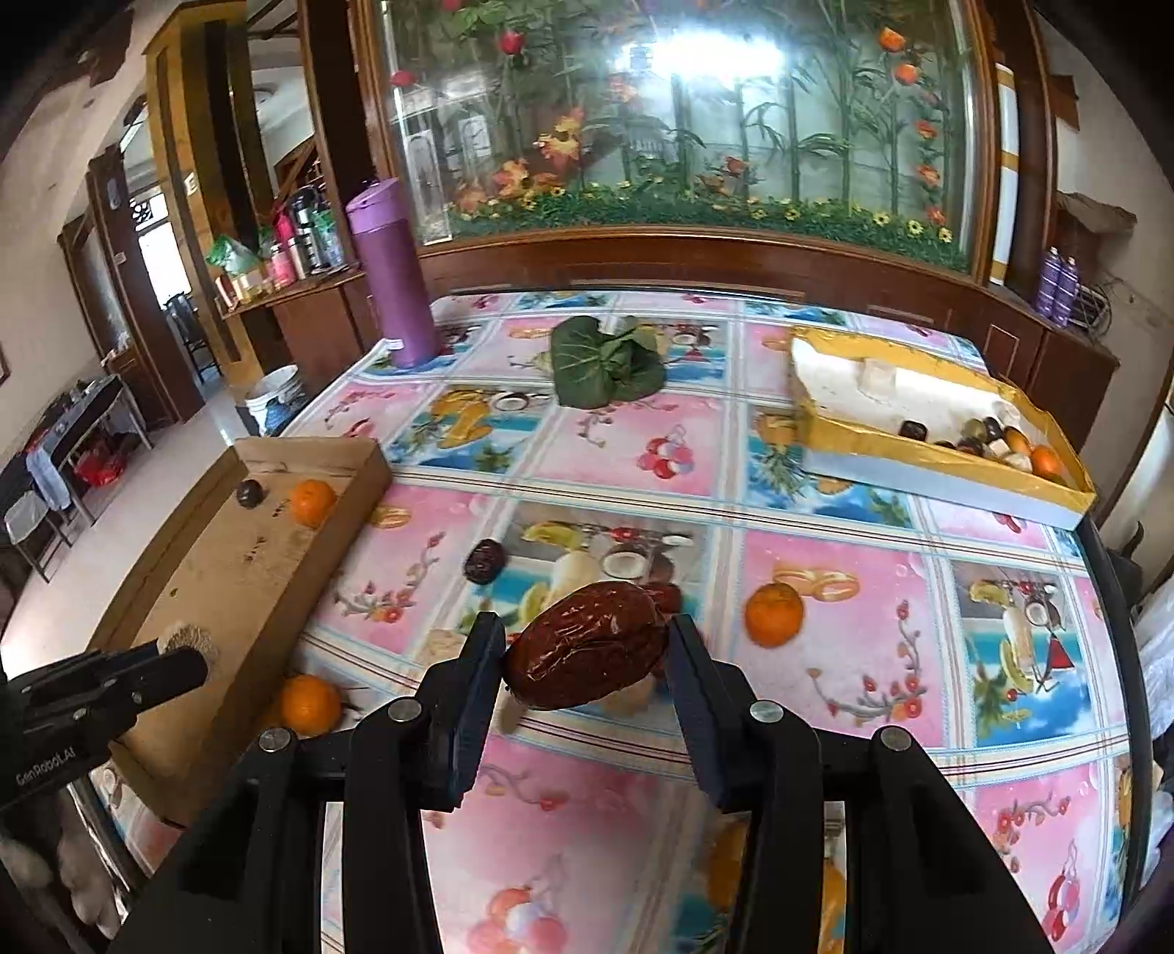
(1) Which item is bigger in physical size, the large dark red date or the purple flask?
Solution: The purple flask
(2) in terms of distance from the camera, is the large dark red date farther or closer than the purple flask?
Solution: Closer
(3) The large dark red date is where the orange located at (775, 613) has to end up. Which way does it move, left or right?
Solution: Left
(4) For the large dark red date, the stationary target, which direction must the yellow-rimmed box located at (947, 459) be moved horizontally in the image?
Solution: Left
